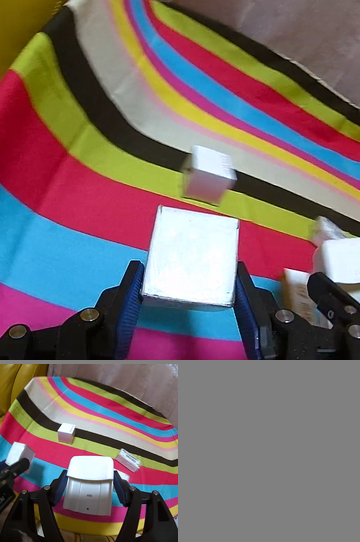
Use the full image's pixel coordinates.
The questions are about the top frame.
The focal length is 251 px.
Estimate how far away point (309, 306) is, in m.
0.193
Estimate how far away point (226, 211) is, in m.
0.265
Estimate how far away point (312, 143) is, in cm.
52.5
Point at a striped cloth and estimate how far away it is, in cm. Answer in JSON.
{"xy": [35, 205], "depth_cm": 17.5}
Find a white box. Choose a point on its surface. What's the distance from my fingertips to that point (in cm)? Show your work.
Where the fingertips would meet: pixel (185, 264), depth ≈ 13.1 cm
White box: pixel (194, 262), depth ≈ 10.5 cm
Forward = object depth - fingertip depth = 10.5 - 13.1 = -2.6 cm
Right of the fingertips ≈ 0.4 cm
Down from the fingertips ≈ -0.8 cm
Straight-line distance = √(forward² + right² + down²) = √((-2.6)² + 0.4² + (-0.8)²) = 2.7 cm
